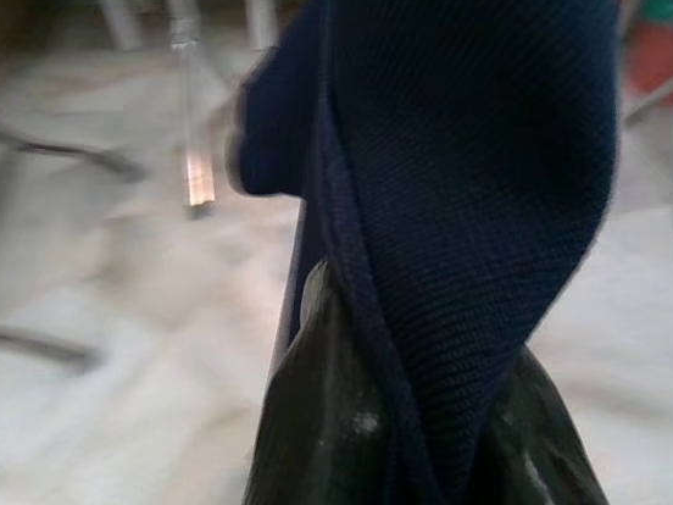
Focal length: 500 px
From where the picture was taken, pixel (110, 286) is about 0.905 m away.
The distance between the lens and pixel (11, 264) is 0.931 m.
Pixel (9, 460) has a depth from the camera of 0.769 m.
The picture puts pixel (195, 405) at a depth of 0.794 m.
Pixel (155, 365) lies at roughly 0.826 m from the camera.
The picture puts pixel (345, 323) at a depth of 0.061 m.
